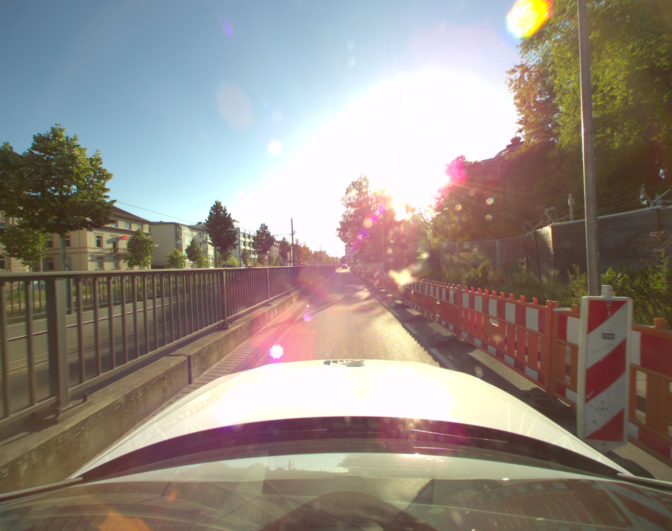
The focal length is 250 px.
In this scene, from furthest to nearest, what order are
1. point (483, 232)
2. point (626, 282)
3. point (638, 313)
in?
point (483, 232), point (626, 282), point (638, 313)

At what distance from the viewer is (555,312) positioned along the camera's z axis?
230 inches

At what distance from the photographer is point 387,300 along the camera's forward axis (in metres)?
11.1

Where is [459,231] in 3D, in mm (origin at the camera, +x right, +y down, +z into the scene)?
(18319, -5015, 38903)

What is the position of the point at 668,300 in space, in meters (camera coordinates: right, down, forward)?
(5.49, 0.61, 4.21)

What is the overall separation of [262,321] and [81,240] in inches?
2121

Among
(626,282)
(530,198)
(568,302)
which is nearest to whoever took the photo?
(626,282)

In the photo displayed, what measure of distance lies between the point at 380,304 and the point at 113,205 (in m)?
10.0

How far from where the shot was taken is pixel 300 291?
10.7 meters

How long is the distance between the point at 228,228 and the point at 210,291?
16357 millimetres

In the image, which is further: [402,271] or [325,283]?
[402,271]

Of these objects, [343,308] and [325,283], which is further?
[325,283]

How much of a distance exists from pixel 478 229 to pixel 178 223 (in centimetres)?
6671

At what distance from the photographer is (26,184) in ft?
23.0

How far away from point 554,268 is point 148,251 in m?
34.5

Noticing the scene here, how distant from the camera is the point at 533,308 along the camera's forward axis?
21.9 ft

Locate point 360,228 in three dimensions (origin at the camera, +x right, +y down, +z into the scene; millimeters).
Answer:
(3918, -6906, 49367)

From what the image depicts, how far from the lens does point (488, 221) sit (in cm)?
4044

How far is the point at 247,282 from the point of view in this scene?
17.7 ft

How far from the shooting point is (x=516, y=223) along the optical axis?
28.0 metres

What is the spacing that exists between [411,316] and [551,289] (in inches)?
155

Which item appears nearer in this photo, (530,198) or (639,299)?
(639,299)

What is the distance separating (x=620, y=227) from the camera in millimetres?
5788
